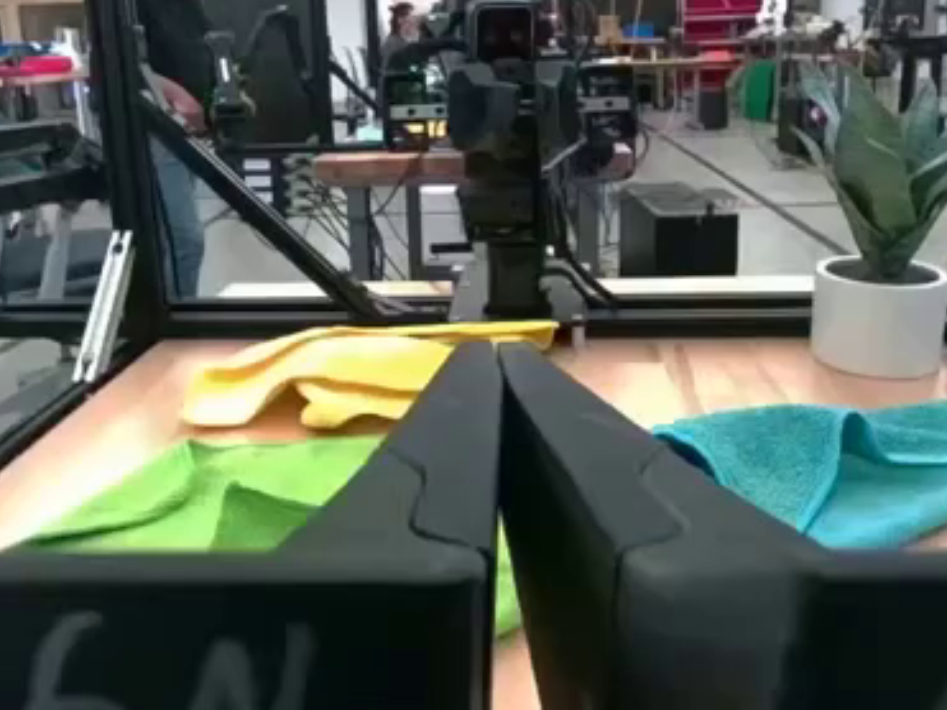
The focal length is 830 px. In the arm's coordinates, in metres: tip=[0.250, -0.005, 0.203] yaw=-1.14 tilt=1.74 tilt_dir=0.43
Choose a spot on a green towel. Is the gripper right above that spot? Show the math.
Green towel: at (200, 501)
Going straight down, the gripper lands: below the image
Error right in the image: about -0.157 m
Error up in the image: about 0.366 m
Image right, in the arm's axes = (cos(yaw), sin(yaw)) = (cos(-1.14), sin(-1.14)) = (0.418, -0.909)
Image up, in the arm's axes = (-sin(yaw), cos(yaw)) = (0.909, 0.418)
Move = error right * image right + error up * image up = -0.157 * (0.418, -0.909) + 0.366 * (0.909, 0.418) = (0.267, 0.296) m
Goal = tip + move = (0.250, -0.005) + (0.267, 0.296) = (0.517, 0.291) m
Distance to move = sqrt(0.267^2 + 0.296^2) = 0.399 m
Lined up (within 0.02 m)? 0.399 >= 0.02, so no
